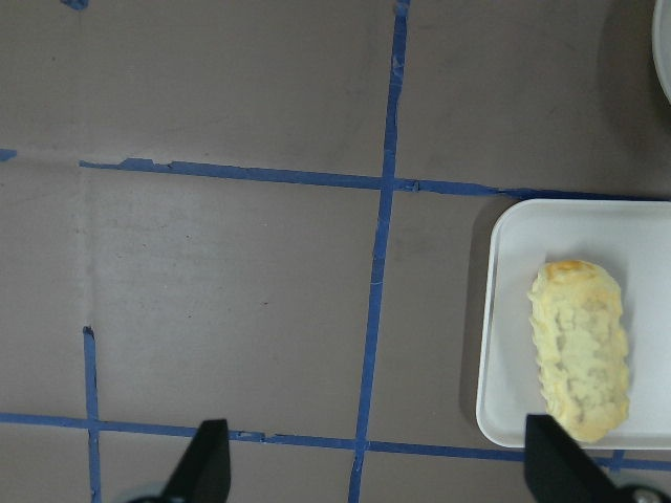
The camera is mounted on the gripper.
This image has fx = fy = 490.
Prompt: I'd like to know which is nearer the camera: the spot at [574, 62] or the spot at [238, 381].
Response: spot at [574, 62]

Prompt: In the actual world, the spot at [294, 141] is how far from the spot at [502, 414], in inches? Leave out the unit.
Response: 11.8

Prompt: Would you say the spot at [502, 414] lies more than 40 inches from where the camera is?
Response: No

Prompt: Distance of the spot at [404, 25] from camera < 9 inches?
Response: No

Prompt: Tell me the distance from the viewpoint to the spot at [33, 454]. Answer in inches. Leave out the unit.
Response: 17.8

Prompt: The spot at [33, 454] to the spot at [404, 25], how far, in inches? Leave out the unit.
Response: 19.7

Prompt: From the viewpoint of this shot, is the spot at [294, 141] under 27 inches away?
Response: Yes

Prompt: Now find how far the spot at [509, 416] is from the spot at [238, 381]. Answer in inches. Leave out the unit.
Response: 9.6

